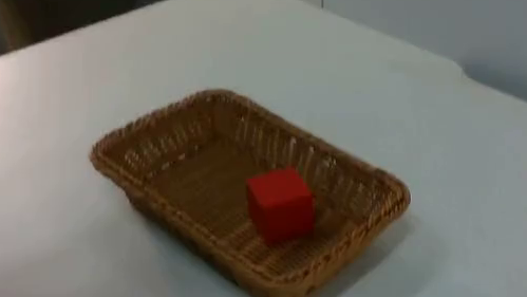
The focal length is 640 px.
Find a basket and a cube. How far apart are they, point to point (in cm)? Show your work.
Basket: at (150, 124), depth ≈ 69.7 cm
Cube: at (281, 204), depth ≈ 57.8 cm
Gap across the image ≈ 16.7 cm
Depth gap = 69.7 − 57.8 = 11.9 cm
Total distance = √(gap across the image² + depth gap²) = √(16.7² + 11.9²) = 20.5 cm
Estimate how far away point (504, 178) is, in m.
0.71
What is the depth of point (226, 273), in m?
0.57
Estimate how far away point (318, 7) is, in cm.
107.5
